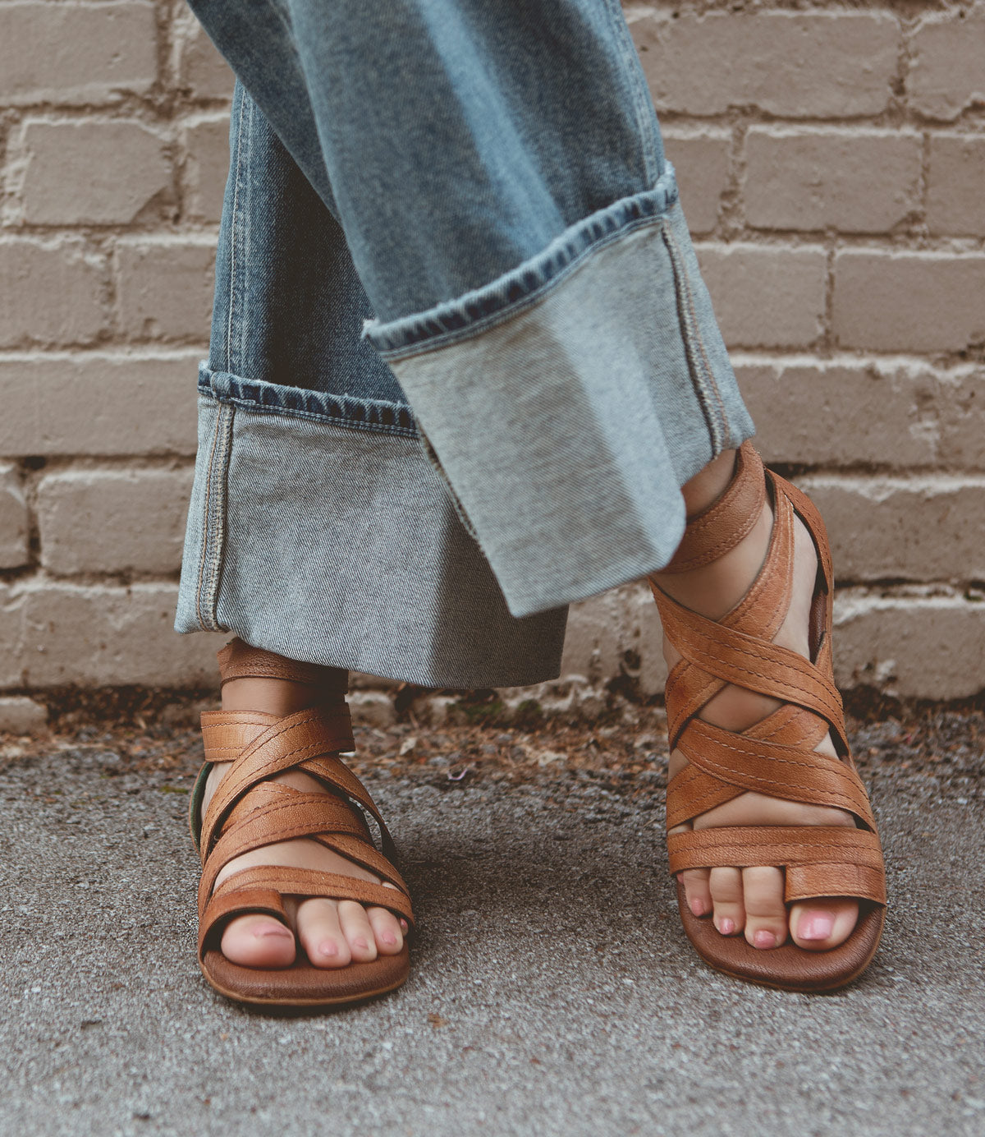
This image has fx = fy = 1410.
Tell me the distance between the painted brick at (769, 62) and the rolled denim cuff at (575, 400). In cm, please. Reply in plain English. About 49.8 cm.
Tell me the distance between the ankle strap at (724, 515) and the brown leather sandal at (768, 743). In cm, please. Reply in plain English. About 11.6 cm.
Tell me the distance between pixel (956, 947) and pixel (331, 938). In cm, please. Reply in plain English. About 31.0 cm.
Tell me the distance between pixel (497, 71) and pixel (96, 112). In cm, please. Reply in plain English. About 46.6 cm.
